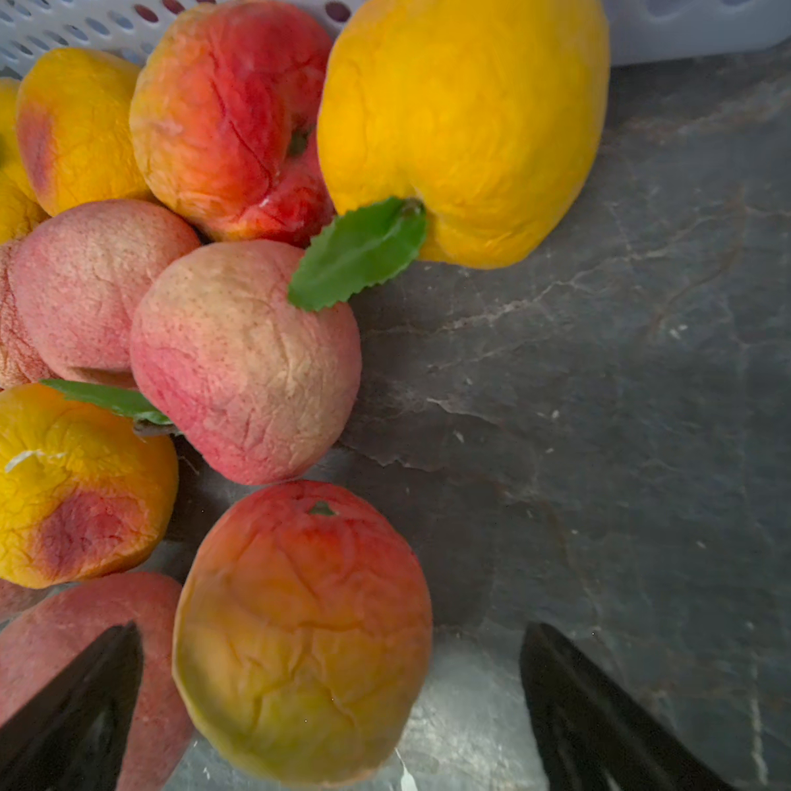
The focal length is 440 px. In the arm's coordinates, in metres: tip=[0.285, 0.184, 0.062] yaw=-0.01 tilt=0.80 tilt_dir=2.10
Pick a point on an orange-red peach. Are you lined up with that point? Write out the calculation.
Orange-red peach: pixel (299, 630)
Spot straight below the gripper: (333, 645)
Offset right in the picture ≈ -0.003 m
Offset up in the picture ≈ 0.004 m
Picture right, in the arm's axes = (cos(yaw), sin(yaw)) = (cos(-0.01), sin(-0.01)) = (1.000, -0.010)
Picture up, in the arm's axes = (-sin(yaw), cos(yaw)) = (0.010, 1.000)
Move = offset right × picture right + offset up × picture up = -0.003 × (1.000, -0.010) + 0.004 × (0.010, 1.000) = (-0.003, 0.004) m
Target = tip + move = (0.285, 0.184) + (-0.003, 0.004) = (0.282, 0.188) m
Length of the move = √((-0.003)² + 0.004²) = 0.005 m
Lined up (within 0.02 m)? 0.005 < 0.02, so yes
